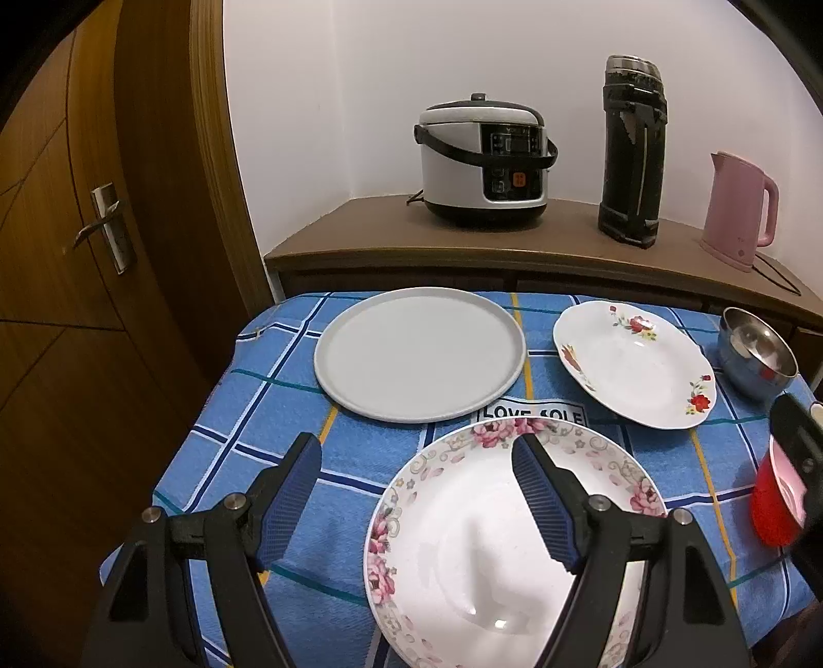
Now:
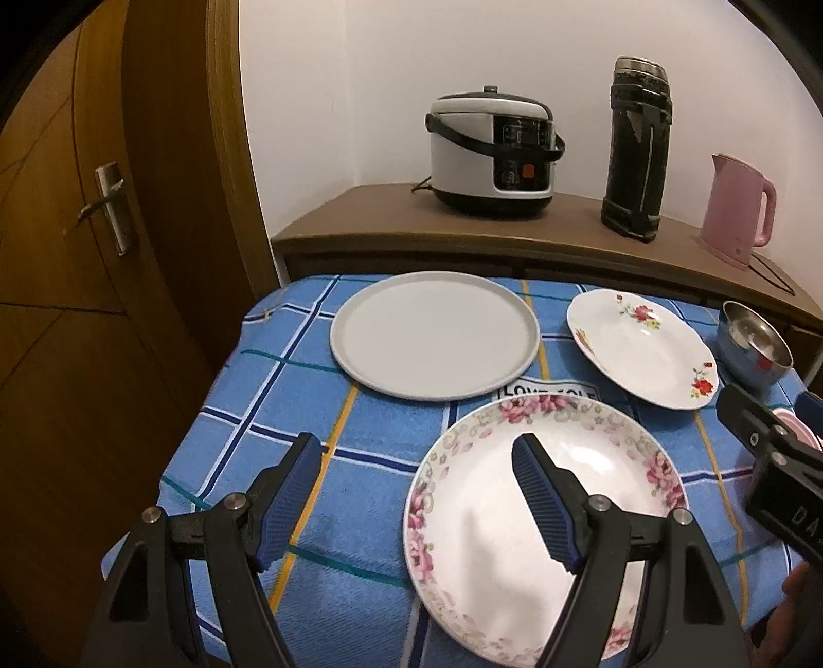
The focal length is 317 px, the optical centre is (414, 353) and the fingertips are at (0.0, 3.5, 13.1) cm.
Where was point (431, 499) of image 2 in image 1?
[397, 524]
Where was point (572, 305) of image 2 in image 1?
[561, 319]
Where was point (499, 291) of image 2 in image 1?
[486, 305]
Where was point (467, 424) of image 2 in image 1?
[437, 450]
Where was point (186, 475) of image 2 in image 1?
[175, 489]
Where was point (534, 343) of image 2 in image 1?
[519, 360]
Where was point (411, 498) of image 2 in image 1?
[373, 523]
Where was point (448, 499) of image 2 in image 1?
[414, 524]
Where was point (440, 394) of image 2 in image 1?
[418, 416]
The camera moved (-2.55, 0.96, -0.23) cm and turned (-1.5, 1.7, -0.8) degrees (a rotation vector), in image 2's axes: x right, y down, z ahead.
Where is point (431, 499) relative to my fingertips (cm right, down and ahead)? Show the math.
Match in image 1: (397, 524)
Lens distortion: too large to triangulate
Depth by eye ≈ 16.5 cm
Right of the camera ≈ 1.0 cm
Down from the camera ≈ 8.2 cm
Offset = (right, down, depth) − fingertips = (1.0, 8.2, 16.5) − (0.0, 3.5, 13.1) = (1.0, 4.7, 3.4) cm
Would the fingertips close on that exact spot? no
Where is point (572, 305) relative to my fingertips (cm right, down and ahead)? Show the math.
Match in image 1: (561, 319)
Lens distortion: too large to triangulate
Depth by eye ≈ 28.6 cm
Right of the camera ≈ 15.8 cm
Down from the camera ≈ -4.8 cm
Offset = (right, down, depth) − fingertips = (15.8, -4.8, 28.6) − (0.0, 3.5, 13.1) = (15.8, -8.3, 15.5) cm
Would the fingertips close on that exact spot? no
